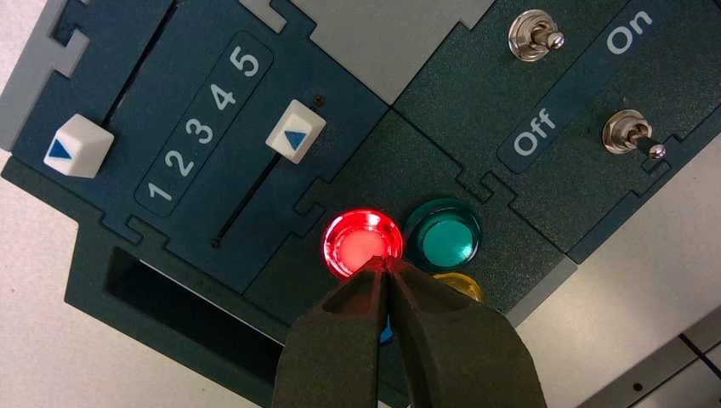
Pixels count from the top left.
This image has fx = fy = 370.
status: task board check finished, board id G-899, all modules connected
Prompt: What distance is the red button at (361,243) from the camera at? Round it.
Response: around 15 centimeters

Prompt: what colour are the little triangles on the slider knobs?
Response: the triangles are blue.

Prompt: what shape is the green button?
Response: the green button is round.

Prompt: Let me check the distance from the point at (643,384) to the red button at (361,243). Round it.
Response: around 30 centimeters

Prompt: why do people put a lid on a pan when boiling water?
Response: a lid keeps the heat in so the water boils faster.

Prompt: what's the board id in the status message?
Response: it's G-899

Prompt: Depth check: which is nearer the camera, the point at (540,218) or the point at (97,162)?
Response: the point at (97,162)

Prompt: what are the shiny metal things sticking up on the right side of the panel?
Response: toggle switches

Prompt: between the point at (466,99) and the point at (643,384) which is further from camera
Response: the point at (643,384)

